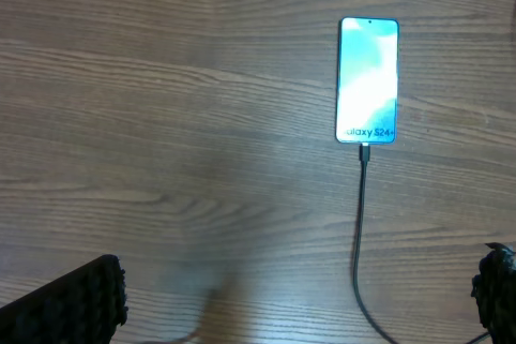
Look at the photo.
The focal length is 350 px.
Estimate how far the phone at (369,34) sits to the left or right of the gripper tips. Round it. Answer: Right by 4 inches.
gripper pushed 30 inches where it points... still short of the phone? Answer: No.
image from the wrist: is it up or down to get on the phone Answer: Up.
